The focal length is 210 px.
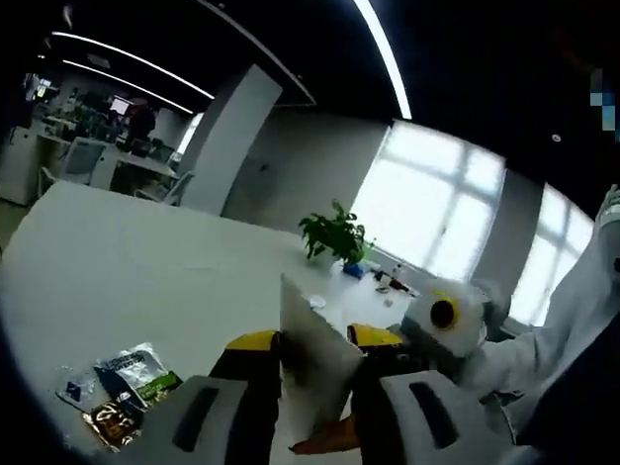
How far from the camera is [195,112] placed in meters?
4.50

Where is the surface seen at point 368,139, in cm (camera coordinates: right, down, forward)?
(83.3, -133.2, 274.3)

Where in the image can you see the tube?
[315,375]

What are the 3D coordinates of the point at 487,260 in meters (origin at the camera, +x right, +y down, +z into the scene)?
(2.045, 0.328, 1.779)

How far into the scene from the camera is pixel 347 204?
2.75 metres

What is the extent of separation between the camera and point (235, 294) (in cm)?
50.3

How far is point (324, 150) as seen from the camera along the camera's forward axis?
304.2 centimetres

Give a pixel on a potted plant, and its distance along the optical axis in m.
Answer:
(335, 233), 1.050 m

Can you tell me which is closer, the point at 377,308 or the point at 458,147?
the point at 377,308

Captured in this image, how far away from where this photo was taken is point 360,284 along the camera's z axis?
1.16m

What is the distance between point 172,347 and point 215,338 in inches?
3.52

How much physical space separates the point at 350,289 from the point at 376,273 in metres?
0.77

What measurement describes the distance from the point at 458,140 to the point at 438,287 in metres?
3.01

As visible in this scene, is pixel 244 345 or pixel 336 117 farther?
pixel 336 117

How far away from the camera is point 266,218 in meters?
3.33

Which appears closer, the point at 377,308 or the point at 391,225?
the point at 377,308

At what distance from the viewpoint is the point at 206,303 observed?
15.88 inches

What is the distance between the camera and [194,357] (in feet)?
0.82

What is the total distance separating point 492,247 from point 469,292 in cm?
259.6

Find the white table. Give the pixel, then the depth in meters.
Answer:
(142, 271), 0.363 meters
